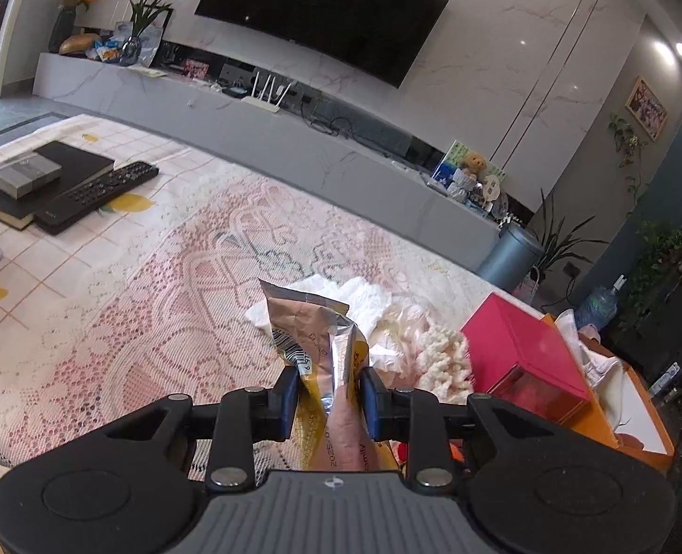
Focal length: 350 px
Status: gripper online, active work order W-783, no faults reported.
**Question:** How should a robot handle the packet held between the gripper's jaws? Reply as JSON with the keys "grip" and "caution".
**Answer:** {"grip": "gentle", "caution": "avoid squeezing hard, as the thin wrapper could tear or its contents could be crushed"}

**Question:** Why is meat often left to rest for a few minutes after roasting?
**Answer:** Resting helps the meat keep its juices when it is cut.

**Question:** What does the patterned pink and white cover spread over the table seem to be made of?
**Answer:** It seems to be made of lace-like material.

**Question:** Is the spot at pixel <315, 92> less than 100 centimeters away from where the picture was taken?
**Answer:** No.

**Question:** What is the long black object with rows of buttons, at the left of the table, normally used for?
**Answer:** Controlling a TV or similar device

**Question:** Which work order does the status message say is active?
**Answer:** The active work order is W-783.

